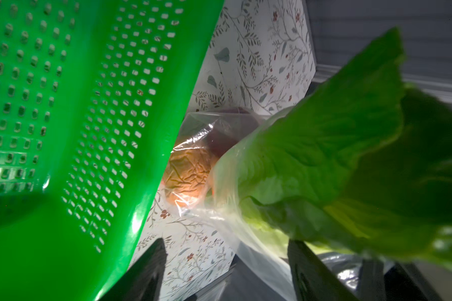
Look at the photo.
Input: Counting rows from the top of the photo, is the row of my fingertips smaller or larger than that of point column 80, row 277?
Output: smaller
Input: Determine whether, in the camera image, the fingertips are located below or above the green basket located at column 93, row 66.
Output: below
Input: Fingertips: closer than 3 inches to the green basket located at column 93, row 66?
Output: no
